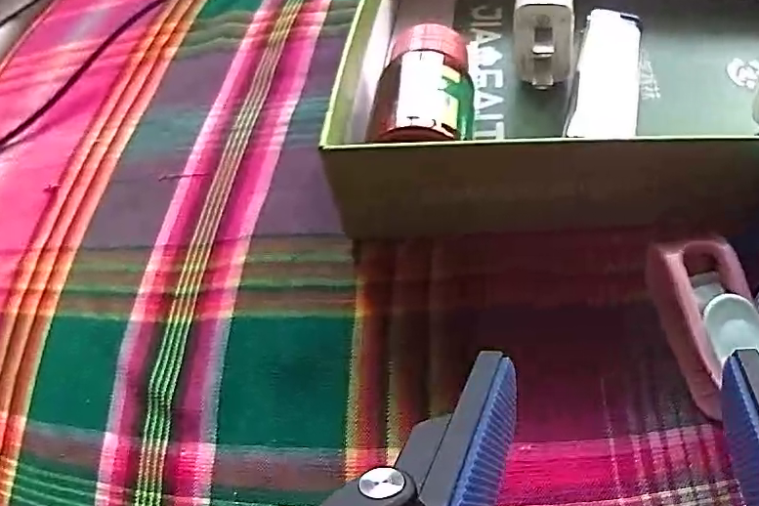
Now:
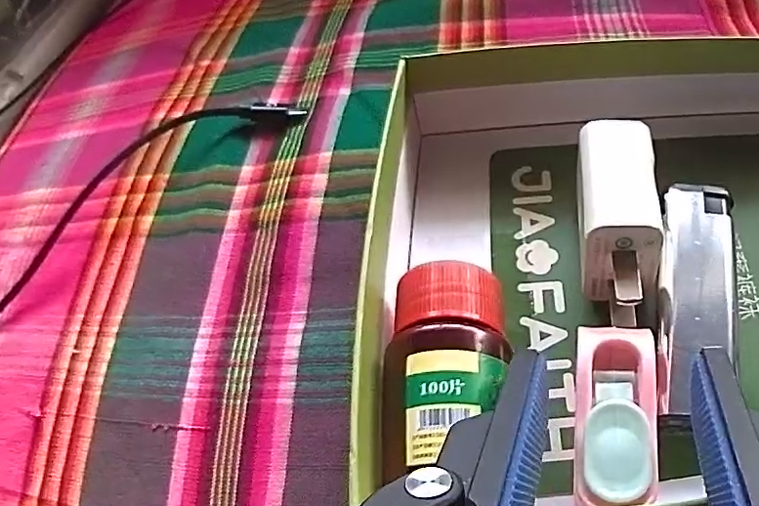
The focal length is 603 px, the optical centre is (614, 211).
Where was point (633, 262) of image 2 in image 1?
[550, 35]
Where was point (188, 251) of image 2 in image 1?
[205, 66]
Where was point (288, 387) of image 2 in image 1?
[279, 139]
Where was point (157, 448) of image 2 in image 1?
[161, 192]
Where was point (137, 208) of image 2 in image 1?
[163, 44]
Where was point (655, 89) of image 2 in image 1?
out of view
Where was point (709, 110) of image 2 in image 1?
out of view
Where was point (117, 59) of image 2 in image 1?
out of view
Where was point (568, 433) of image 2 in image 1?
hidden
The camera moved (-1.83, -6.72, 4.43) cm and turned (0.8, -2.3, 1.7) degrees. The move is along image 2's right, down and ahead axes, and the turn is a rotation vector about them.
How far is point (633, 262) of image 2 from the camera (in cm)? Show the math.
Match in image 1: (550, 35)
Lens distortion: small
Without the rotation = (550, 35) rotated by (-0.8, 2.3, -1.7) degrees = (570, 46)
Disparity in y = 46 - 262 = -216 px
Pixels from centre = 46 - 211 = -165 px
Depth = (focal length · move down - pixels from centre · move ahead) / disparity = (603 · (-6.72) - (-165) · 4.43) / (-216) = (-4052.16 - (-730.95)) / (-216) = -3321.21 / (-216) = 15.4 cm
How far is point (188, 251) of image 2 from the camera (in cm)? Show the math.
Match in image 1: (205, 66)
Lens distortion: too large to triangulate
Estimated depth ≈ 17.0 cm
